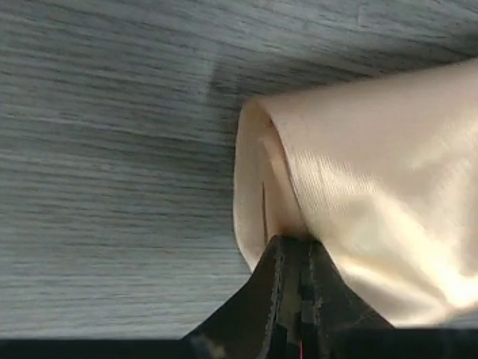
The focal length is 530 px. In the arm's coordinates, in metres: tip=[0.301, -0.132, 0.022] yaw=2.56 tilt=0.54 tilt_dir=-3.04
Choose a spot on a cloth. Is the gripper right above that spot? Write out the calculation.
Cloth: at (458, 186)
Where the gripper would land: (281, 228)
Error right in the image ≈ 0.042 m
Error up in the image ≈ 0.018 m
Image right, in the arm's axes = (cos(yaw), sin(yaw)) = (cos(2.56), sin(2.56)) = (-0.836, 0.549)
Image up, in the arm's axes = (-sin(yaw), cos(yaw)) = (-0.549, -0.836)
Move = error right × image right + error up × image up = 0.042 × (-0.836, 0.549) + 0.018 × (-0.549, -0.836) = (-0.045, 0.008) m
New position = tip + move = (0.301, -0.132) + (-0.045, 0.008) = (0.256, -0.124) m
Length of the move = √((-0.045)² + 0.008²) = 0.046 m
Lined up (within 0.02 m)? 0.046 ≥ 0.02, so no
